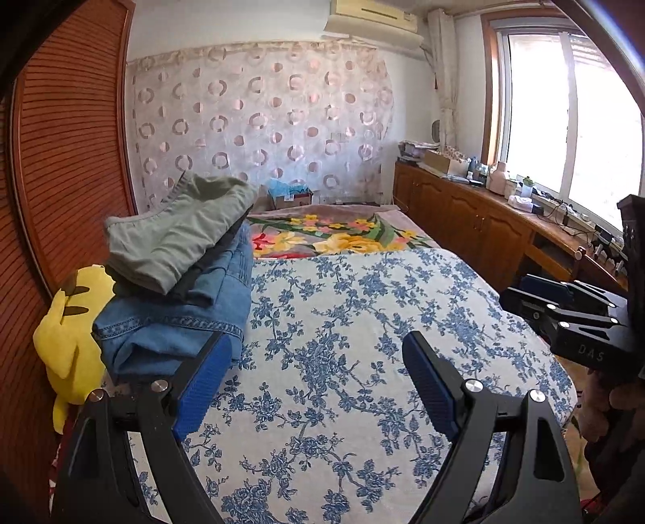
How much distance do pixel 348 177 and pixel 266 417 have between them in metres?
2.151

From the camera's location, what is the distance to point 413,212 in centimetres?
203.7

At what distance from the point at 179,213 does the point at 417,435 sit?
0.391 meters

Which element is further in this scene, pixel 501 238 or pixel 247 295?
pixel 501 238

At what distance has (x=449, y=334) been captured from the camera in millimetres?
322

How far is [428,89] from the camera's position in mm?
1772

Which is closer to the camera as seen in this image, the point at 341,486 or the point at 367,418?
the point at 341,486

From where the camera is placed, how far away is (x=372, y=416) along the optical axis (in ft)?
0.741

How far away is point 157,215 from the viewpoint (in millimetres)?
281

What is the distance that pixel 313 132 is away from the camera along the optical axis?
72.98 inches

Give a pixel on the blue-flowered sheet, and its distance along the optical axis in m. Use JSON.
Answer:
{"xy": [343, 323], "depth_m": 0.346}

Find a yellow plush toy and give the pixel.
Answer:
(69, 331)

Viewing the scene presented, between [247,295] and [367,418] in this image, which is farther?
[247,295]

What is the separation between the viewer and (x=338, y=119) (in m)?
1.821

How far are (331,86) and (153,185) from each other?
170.9 centimetres

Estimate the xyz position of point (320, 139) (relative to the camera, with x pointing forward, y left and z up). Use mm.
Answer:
(1897, -34, 1117)

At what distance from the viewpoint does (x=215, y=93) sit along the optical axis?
147.6cm

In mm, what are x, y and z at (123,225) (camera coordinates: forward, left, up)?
(226, 229, 55)

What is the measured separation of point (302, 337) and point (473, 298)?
315mm
